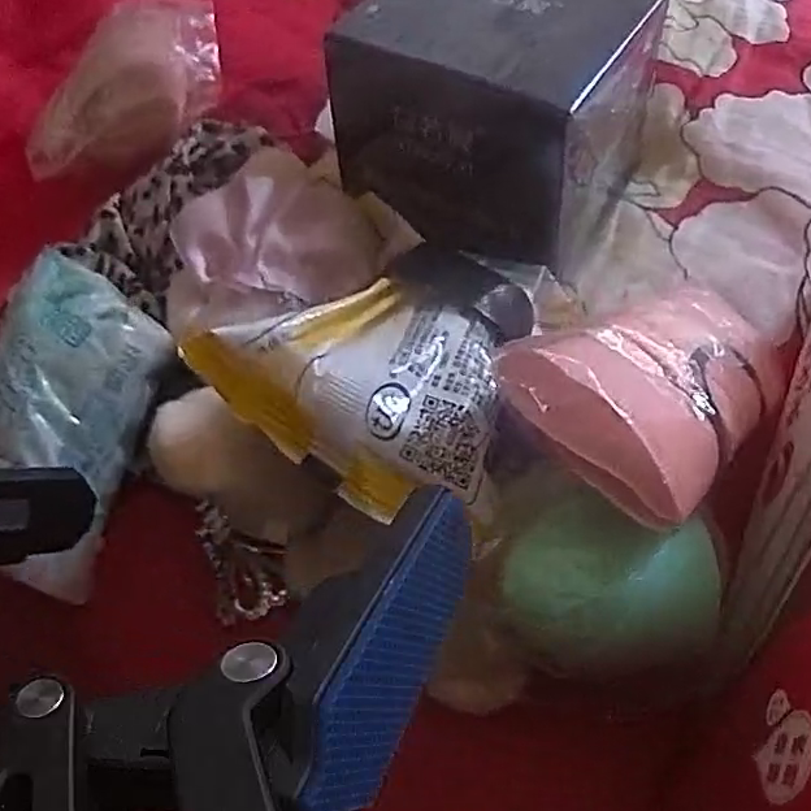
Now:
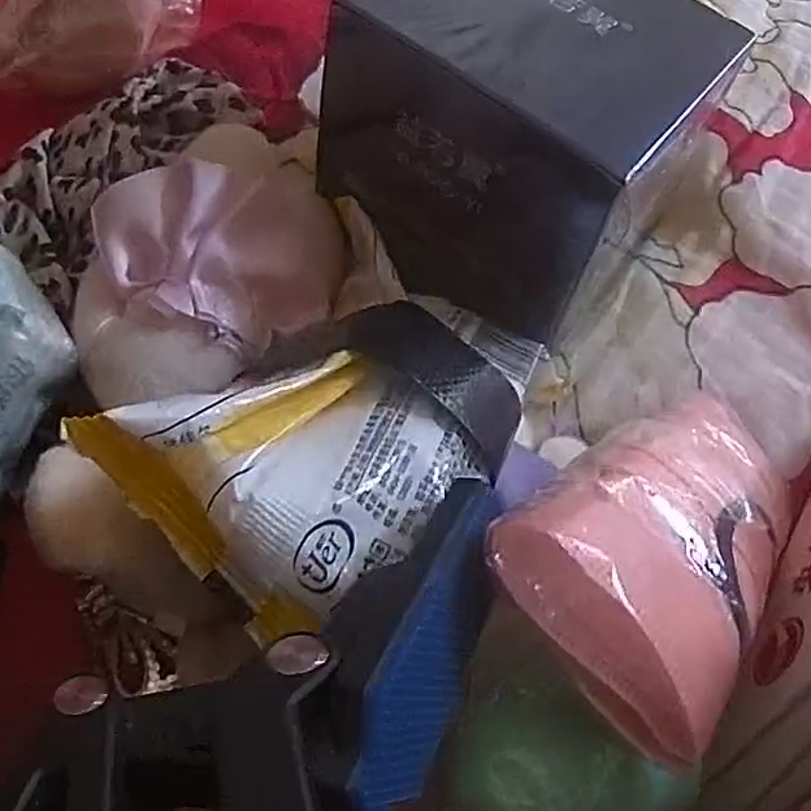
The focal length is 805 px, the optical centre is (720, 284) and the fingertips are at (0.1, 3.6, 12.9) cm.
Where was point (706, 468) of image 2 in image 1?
[681, 323]
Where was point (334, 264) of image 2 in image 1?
[369, 243]
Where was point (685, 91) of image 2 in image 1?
[612, 39]
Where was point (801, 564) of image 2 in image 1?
[791, 404]
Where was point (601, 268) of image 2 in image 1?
[588, 205]
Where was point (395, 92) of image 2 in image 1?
[388, 96]
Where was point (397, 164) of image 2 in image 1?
[401, 152]
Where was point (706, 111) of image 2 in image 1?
[646, 59]
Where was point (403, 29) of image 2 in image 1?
[376, 41]
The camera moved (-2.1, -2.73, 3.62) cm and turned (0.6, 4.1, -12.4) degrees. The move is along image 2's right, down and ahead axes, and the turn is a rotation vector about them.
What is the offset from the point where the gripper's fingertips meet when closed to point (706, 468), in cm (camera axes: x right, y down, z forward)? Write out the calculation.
Match in image 1: (681, 323)
Lens distortion: small
Without the rotation = (681, 323) rotated by (-0.6, -4.1, 12.4) degrees = (615, 316)
Shift in y = 316 - 468 = -152 px
Pixels from centre = 316 - 284 = 32 px
Depth = (focal length * move down - pixels from centre * move ahead) / shift = (805 * (-2.73) - 32 * 3.62) / (-152) = (-2197.65 - 115.84) / (-152) = -2313.49 / (-152) = 15.2 cm
Right of the camera = (x - centre x) * depth / focal length = (706 - 720) * 15.2 / 805 = -0.3 cm
Down from the camera = (y - centre y) * depth / focal length = (468 - 284) * 15.2 / 805 = 3.5 cm
Offset = (right, down, depth) - fingertips = (-0.3, 3.5, 15.2) - (0.1, 3.6, 12.9) = (-0.4, -0.1, 2.3) cm
Between the fingers? no
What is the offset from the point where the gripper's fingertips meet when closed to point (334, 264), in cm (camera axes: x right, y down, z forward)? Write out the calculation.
Match in image 1: (369, 243)
Lens distortion: too large to triangulate
Depth: about 16.0 cm
Right of the camera: about -8.4 cm
Down from the camera: about -0.4 cm
Offset = (right, down, depth) - fingertips = (-8.4, -0.4, 16.0) - (0.1, 3.6, 12.9) = (-8.5, -4.0, 3.1) cm
Between the fingers? no
